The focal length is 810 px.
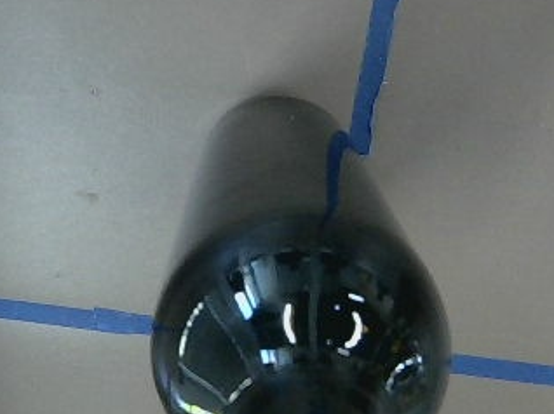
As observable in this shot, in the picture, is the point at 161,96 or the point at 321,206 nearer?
the point at 321,206

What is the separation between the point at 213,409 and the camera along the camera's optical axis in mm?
175

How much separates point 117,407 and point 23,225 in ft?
0.322

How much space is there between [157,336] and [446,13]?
0.191m

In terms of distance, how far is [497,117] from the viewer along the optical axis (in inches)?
13.08

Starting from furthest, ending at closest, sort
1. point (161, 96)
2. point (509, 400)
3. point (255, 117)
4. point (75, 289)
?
point (509, 400), point (75, 289), point (161, 96), point (255, 117)

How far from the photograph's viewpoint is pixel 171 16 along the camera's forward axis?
315mm

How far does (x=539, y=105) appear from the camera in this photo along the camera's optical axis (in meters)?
0.331

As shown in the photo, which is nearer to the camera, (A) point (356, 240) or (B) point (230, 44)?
(A) point (356, 240)

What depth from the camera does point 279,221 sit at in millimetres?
191

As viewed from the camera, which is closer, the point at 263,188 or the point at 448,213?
the point at 263,188

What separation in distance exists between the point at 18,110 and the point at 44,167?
26 millimetres

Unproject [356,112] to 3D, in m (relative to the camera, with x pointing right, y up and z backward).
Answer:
(0.032, 0.039, -0.330)

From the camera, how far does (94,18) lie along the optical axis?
12.37 inches

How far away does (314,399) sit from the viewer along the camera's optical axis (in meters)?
0.159

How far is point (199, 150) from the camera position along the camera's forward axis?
1.092 ft

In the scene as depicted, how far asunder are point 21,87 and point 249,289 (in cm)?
18.6

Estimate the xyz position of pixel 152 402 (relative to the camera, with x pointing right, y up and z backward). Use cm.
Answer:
(-5.8, -9.1, -37.4)

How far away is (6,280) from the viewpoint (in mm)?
352

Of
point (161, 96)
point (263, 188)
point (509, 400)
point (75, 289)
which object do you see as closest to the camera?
point (263, 188)

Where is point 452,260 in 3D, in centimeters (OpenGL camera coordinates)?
(7.5, -2.3, -35.3)

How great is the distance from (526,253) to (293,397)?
0.219m

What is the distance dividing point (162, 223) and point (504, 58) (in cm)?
15.5
